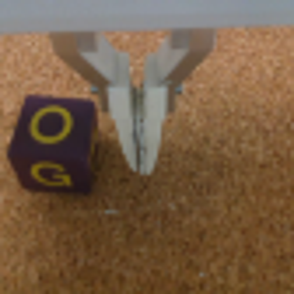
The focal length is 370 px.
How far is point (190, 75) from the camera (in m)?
0.243
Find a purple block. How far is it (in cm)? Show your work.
Location: (54, 145)
Edge pixels: (49, 191), (56, 101)
Size in the image = √((56 − 49)² + (191 − 101)²) = 90 px
Actual size ≈ 4.6 cm
Distance from the camera = focal length × actual size ÷ size in the image = 370 × 4.6 ÷ 90 = 18.9 cm
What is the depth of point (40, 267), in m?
0.170
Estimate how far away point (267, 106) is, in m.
0.232
